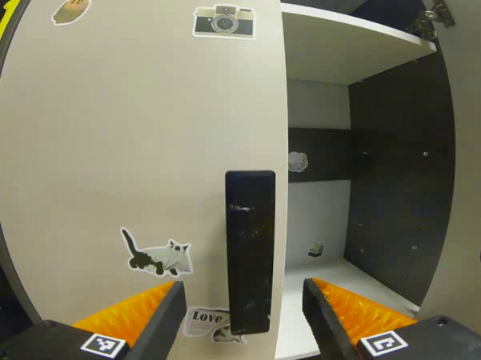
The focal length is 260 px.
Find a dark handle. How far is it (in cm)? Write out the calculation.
Pixel: (248, 185)
Opposite edges: (226, 252), (274, 252)
Size in pixels = 274 - 226 = 48 px
True size ≈ 2.9 cm
Distance from the camera = focal length * true size / size in pixels = 260 * 2.9 / 48 = 15.7 cm
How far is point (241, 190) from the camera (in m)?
0.145
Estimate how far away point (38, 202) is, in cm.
15.5
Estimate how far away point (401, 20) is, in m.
0.292
